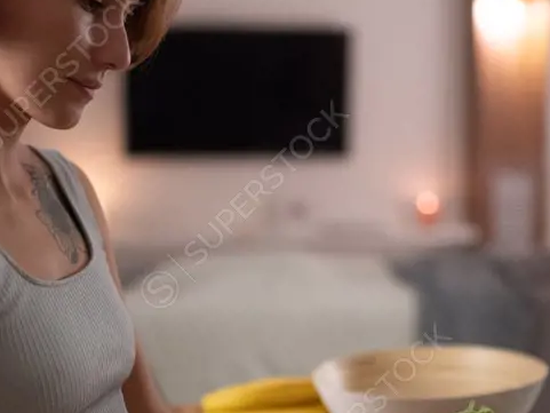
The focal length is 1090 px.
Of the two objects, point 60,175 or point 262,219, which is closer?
point 60,175

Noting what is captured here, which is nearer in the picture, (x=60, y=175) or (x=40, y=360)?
(x=40, y=360)

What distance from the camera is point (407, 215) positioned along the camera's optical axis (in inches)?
224

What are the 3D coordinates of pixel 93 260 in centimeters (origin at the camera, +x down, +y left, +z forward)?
(5, 18, 110)

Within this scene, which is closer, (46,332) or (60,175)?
(46,332)

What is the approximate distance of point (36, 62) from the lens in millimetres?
949

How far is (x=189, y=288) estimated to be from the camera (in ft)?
13.5

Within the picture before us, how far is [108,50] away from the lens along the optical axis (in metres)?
0.97

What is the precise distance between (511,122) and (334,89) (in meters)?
0.93

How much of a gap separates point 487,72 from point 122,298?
4601 mm

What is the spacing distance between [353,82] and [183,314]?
99.4 inches

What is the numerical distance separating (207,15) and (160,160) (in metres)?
0.77

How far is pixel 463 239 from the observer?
17.6 ft

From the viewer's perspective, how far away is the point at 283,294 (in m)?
3.83

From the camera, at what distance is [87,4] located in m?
0.96

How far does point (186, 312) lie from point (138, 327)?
16cm

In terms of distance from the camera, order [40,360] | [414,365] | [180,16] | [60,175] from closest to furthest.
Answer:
[40,360], [60,175], [414,365], [180,16]

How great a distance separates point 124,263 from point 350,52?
62.2 inches

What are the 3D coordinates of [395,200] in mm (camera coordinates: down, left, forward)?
(-30, -629, 5697)

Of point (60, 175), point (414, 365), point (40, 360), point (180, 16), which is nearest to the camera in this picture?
point (40, 360)

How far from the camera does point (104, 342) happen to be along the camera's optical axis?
1.04 meters

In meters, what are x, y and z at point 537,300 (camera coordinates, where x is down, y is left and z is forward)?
(0.28, -0.80, 3.28)

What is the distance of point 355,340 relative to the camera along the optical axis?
356 cm
